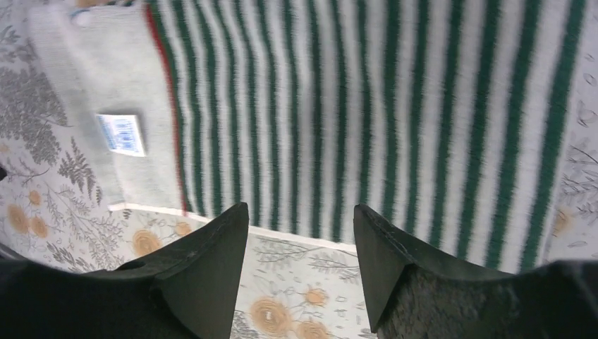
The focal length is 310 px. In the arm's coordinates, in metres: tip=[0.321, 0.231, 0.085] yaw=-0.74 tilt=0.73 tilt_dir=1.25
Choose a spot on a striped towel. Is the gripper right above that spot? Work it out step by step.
Striped towel: pixel (385, 104)
Going straight down, the gripper lands at: (338, 174)
Error right in the picture ≈ 0.031 m
Error up in the picture ≈ 0.050 m
Picture right, in the arm's axes = (cos(yaw), sin(yaw)) = (cos(-0.74), sin(-0.74)) = (0.738, -0.674)
Picture up, in the arm's axes = (-sin(yaw), cos(yaw)) = (0.674, 0.738)
Move = error right × picture right + error up × picture up = 0.031 × (0.738, -0.674) + 0.050 × (0.674, 0.738) = (0.057, 0.016) m
New position = tip + move = (0.321, 0.231) + (0.057, 0.016) = (0.378, 0.247) m
Length of the move = √(0.057² + 0.016²) = 0.059 m
Lined up (within 0.02 m)? 0.059 ≥ 0.02, so no
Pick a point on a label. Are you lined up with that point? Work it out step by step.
Label: pixel (119, 126)
Going straight down, the gripper lands at: (338, 174)
Error right in the picture ≈ -0.195 m
Error up in the picture ≈ 0.031 m
Picture right, in the arm's axes = (cos(yaw), sin(yaw)) = (cos(-0.74), sin(-0.74)) = (0.738, -0.674)
Picture up, in the arm's axes = (-sin(yaw), cos(yaw)) = (0.674, 0.738)
Move = error right × picture right + error up × picture up = -0.195 × (0.738, -0.674) + 0.031 × (0.674, 0.738) = (-0.123, 0.154) m
New position = tip + move = (0.321, 0.231) + (-0.123, 0.154) = (0.198, 0.385) m
Length of the move = √((-0.123)² + 0.154²) = 0.197 m
Lined up (within 0.02 m)? 0.197 ≥ 0.02, so no
